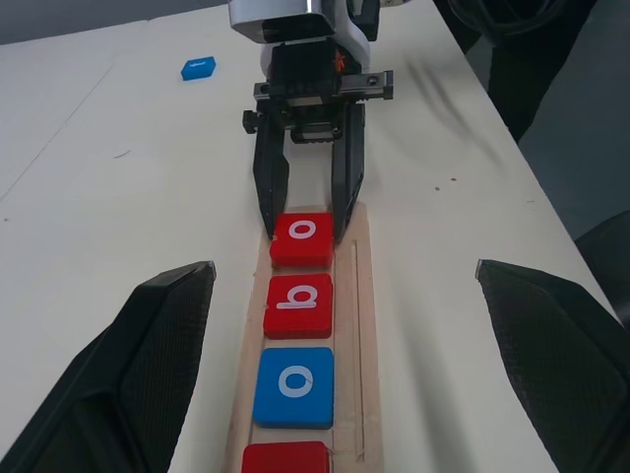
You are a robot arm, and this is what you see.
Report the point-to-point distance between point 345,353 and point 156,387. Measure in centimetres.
approx. 12.1 centimeters

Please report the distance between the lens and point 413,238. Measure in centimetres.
approx. 22.2 centimeters

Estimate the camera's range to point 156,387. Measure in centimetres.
approx. 6.8 centimeters

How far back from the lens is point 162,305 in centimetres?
approx. 7.2 centimeters

